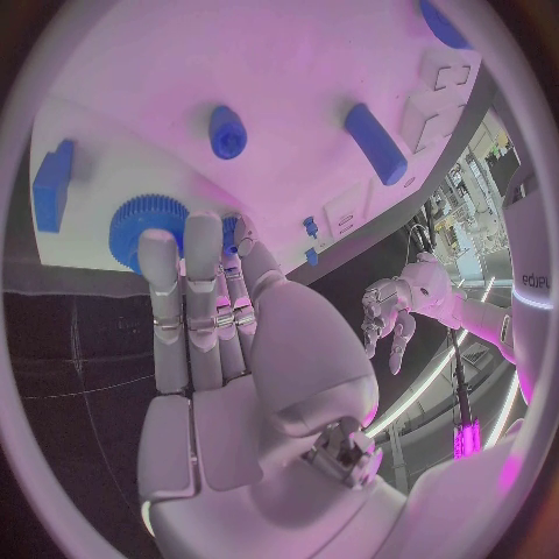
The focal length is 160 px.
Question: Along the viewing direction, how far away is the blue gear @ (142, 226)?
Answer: ~6.7 centimeters

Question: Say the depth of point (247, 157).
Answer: ~7.0 centimeters

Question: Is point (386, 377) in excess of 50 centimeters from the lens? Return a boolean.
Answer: true

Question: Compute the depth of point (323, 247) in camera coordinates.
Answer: ~31.5 centimeters

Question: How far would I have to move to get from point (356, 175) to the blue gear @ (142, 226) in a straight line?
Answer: ~18.5 centimeters

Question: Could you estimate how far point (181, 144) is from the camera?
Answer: ~4.8 centimeters

